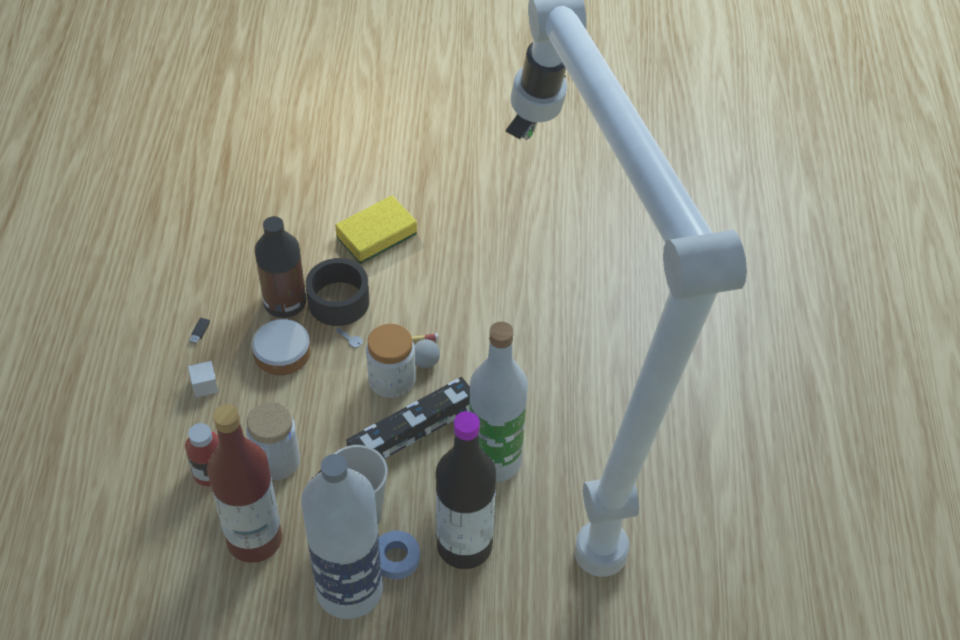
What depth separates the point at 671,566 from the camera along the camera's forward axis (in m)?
1.863

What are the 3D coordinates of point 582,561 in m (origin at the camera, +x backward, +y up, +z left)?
(-1.841, -0.322, -0.137)

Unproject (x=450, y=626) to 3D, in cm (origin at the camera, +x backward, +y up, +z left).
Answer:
(-180.4, -40.0, 3.9)

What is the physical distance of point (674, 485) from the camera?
1.940 meters

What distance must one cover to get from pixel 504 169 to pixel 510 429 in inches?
24.19

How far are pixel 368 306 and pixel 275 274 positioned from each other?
167 millimetres

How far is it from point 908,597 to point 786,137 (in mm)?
862

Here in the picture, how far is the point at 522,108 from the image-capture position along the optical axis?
1784 mm

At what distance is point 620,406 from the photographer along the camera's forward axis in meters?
2.020

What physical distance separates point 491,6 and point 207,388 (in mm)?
971

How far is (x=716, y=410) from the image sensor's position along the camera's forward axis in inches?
79.48

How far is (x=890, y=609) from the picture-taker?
6.003 ft

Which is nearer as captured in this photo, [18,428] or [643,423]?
[643,423]

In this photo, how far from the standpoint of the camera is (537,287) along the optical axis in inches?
84.81

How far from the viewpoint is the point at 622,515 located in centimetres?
173.9

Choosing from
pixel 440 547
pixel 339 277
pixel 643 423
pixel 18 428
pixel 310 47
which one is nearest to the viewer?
pixel 643 423

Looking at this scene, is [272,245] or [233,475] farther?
[272,245]
